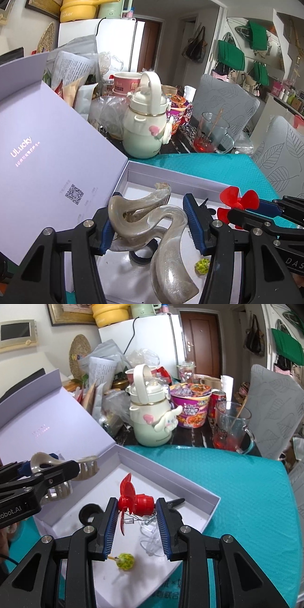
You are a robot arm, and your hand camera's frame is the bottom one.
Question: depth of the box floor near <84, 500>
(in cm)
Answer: 25.4 cm

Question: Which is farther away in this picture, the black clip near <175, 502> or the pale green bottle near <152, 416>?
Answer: The pale green bottle

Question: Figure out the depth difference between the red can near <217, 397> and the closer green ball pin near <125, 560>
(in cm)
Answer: 23.7 cm

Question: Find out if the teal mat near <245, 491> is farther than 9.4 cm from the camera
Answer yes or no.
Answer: Yes

